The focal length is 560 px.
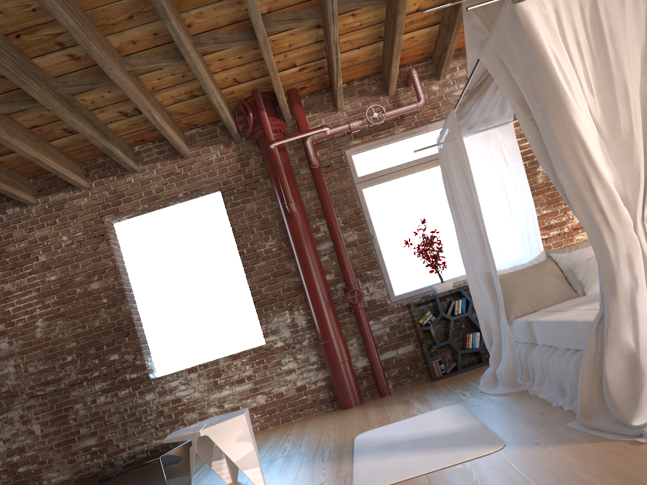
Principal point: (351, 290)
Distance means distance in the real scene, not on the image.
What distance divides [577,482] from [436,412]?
2032 mm

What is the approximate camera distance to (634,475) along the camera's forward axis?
207 centimetres

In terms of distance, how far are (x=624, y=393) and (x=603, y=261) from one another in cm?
61

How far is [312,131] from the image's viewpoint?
219 inches

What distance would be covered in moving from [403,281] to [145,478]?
384cm

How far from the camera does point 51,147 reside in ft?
18.0

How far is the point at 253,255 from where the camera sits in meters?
6.06

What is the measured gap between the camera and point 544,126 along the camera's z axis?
272cm

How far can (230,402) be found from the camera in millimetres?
5977

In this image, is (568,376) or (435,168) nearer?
(568,376)

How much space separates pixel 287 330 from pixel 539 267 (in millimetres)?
2735

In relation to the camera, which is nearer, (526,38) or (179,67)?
(526,38)

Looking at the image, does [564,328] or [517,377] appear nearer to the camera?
[564,328]

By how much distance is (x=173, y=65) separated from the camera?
15.4 feet

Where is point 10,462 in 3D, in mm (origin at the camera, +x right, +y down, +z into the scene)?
(-3626, 1834, 5942)

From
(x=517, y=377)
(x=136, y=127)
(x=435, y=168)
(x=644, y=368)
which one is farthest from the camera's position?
(x=435, y=168)

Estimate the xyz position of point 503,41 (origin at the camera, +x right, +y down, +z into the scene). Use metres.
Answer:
(0.77, -1.26, 2.83)

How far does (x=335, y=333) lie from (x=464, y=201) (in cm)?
204

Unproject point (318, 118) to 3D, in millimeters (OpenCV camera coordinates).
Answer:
(-373, -1898, 6136)

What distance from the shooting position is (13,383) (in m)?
5.99

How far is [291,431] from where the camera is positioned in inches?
211

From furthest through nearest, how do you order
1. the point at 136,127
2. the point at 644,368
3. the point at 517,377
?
the point at 136,127
the point at 517,377
the point at 644,368

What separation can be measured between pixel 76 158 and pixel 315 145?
256 centimetres
